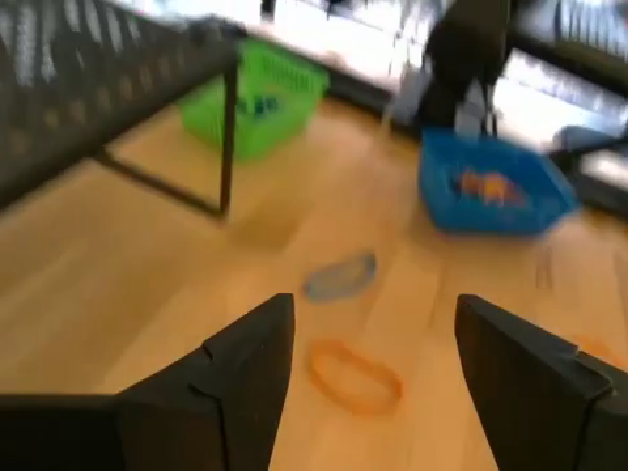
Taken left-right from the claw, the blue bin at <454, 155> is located 13 centimeters right.
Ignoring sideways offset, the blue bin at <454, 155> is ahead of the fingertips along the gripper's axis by 40 centimeters.
